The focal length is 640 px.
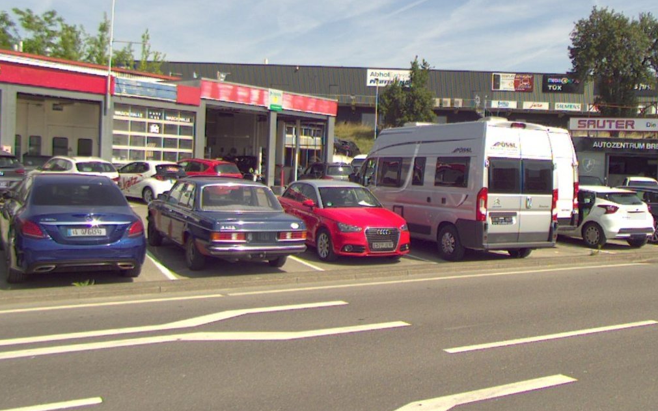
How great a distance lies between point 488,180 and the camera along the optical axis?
11896 millimetres

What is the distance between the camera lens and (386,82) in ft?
226

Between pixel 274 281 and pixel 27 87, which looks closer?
pixel 274 281

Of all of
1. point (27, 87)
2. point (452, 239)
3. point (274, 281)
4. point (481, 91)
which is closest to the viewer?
point (274, 281)

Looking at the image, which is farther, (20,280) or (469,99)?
(469,99)

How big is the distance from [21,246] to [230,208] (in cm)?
303

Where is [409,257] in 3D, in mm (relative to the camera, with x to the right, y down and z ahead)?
(1510, 936, 12031)

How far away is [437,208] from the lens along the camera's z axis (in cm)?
1283

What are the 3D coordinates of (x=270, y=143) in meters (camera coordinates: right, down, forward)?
(-2.96, -3.08, 32.87)

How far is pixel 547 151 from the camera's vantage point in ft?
41.3

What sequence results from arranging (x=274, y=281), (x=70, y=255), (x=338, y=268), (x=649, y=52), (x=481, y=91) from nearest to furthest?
(x=70, y=255) < (x=274, y=281) < (x=338, y=268) < (x=649, y=52) < (x=481, y=91)

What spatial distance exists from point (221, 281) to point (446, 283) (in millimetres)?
3198

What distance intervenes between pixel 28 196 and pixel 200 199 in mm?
3331

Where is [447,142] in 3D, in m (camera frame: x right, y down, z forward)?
(2.38, -1.21, 12.69)

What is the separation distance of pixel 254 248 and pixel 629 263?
6817 millimetres

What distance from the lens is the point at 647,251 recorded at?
13.6 metres

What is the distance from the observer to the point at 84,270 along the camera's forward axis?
9.68m

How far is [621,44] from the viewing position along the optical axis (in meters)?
55.1

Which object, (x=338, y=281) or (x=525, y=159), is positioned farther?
(x=525, y=159)

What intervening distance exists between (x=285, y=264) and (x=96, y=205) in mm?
3382

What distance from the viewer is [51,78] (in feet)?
78.3

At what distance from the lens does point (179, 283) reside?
28.8 feet

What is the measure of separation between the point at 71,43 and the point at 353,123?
35913 millimetres
